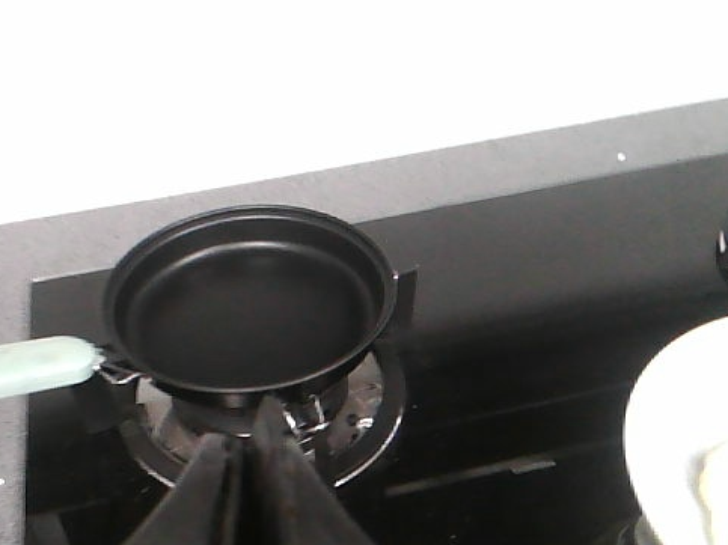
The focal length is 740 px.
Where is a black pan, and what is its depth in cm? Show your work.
Location: (240, 304)
Endpoints: (106, 306), (394, 306)
Apparent size = 394 - 106 = 288 px
Physical size ≈ 15.9 cm
Distance = focal length * physical size / apparent size = 740 * 15.9 / 288 = 40.9 cm
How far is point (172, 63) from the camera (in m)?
0.599
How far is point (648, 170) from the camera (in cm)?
64.3
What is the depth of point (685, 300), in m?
0.493
